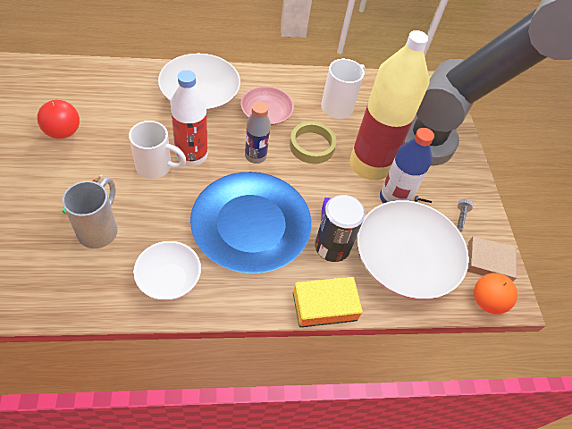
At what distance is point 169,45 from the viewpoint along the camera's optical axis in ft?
8.021

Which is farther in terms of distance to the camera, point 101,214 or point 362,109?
point 362,109

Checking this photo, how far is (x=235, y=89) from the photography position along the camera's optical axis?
1106 millimetres

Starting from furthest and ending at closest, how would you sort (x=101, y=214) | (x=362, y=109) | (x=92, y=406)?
1. (x=362, y=109)
2. (x=101, y=214)
3. (x=92, y=406)

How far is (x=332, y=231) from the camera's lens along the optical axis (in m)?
0.852

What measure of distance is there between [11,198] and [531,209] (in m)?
1.910

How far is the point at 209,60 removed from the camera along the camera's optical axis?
1.143 meters

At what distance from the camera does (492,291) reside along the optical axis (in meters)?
0.864

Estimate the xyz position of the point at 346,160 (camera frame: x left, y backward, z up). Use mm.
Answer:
(-124, -1068, 111)

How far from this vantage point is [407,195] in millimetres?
970

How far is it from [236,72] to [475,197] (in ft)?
1.840

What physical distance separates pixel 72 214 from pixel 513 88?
2335mm

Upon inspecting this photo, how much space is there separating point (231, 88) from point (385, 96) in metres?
0.386

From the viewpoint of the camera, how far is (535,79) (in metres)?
2.597

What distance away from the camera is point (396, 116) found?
2.946ft

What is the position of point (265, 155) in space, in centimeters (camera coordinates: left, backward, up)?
(4.0, -103.5, 11.7)
